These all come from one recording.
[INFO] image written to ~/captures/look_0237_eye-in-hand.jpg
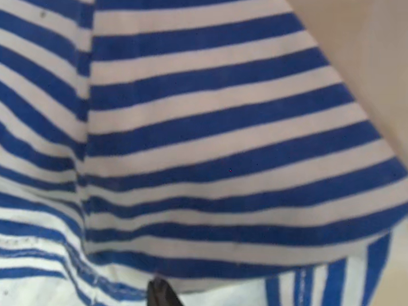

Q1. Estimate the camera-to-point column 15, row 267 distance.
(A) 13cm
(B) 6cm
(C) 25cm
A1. (A) 13cm

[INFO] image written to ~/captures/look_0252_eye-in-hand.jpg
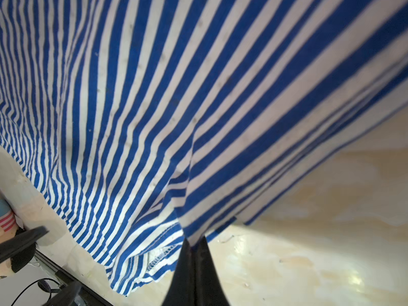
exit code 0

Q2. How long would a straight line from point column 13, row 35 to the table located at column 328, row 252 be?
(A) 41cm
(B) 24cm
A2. (B) 24cm

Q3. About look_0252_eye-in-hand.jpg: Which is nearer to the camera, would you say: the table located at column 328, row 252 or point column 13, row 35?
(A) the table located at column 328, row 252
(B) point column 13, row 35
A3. (A) the table located at column 328, row 252

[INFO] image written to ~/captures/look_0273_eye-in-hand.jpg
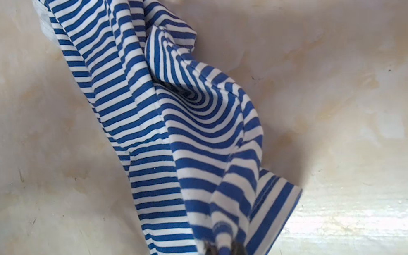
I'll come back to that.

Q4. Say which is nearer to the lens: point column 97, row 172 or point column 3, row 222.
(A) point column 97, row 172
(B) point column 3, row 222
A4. (A) point column 97, row 172

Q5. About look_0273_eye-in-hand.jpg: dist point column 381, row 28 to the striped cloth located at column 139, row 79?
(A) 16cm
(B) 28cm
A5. (A) 16cm

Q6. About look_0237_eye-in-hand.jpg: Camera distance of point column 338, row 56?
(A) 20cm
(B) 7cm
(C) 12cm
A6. (C) 12cm

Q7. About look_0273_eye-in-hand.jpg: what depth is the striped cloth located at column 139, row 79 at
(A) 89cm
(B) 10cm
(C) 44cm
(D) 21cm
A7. (D) 21cm

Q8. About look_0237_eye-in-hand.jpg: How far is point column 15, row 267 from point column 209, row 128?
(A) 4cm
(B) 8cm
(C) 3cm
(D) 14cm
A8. (B) 8cm

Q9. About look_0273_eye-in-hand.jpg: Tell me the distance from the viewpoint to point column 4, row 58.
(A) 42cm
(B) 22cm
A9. (A) 42cm

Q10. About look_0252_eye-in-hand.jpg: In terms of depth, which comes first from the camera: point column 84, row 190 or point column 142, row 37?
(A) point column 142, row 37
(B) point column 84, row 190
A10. (A) point column 142, row 37

